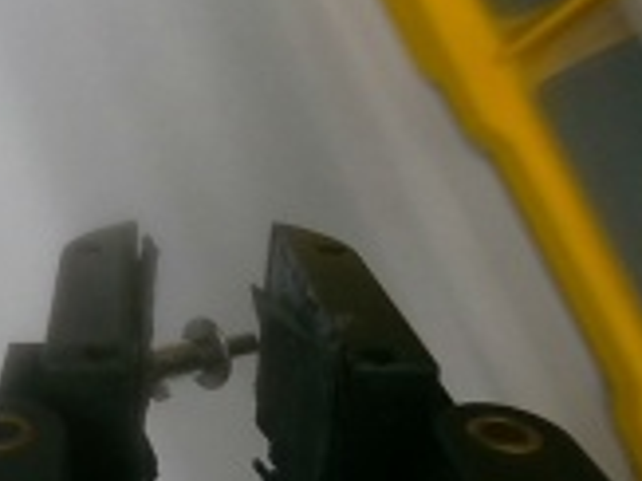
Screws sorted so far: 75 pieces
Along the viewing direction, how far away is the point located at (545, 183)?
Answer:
262 millimeters
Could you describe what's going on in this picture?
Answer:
Two dark gripper jaws reach in from the bottom, with a metal screw-like piece visible between them. Behind them is a plain, pale grey surface, and something with a bright yellow edge and grey areas runs down the right side. The whole picture is rather blurry.
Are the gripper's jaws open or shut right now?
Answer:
They're partly open, with a clear gap between them.
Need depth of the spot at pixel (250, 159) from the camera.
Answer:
264 millimeters
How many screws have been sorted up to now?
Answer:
75 pieces
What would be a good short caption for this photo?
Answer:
Dark gripper jaws over a pale surface
